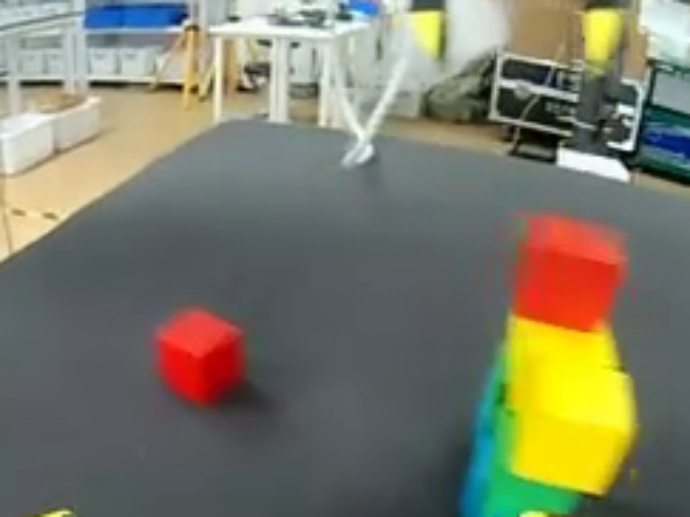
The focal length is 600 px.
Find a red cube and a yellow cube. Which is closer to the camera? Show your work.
Red cube: at (197, 345), depth ≈ 28.0 cm
Yellow cube: at (575, 418), depth ≈ 16.0 cm
Comparison: 16.0 < 28.0
Closer: yellow cube
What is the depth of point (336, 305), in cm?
37.7
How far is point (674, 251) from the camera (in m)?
0.49
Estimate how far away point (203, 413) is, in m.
0.28
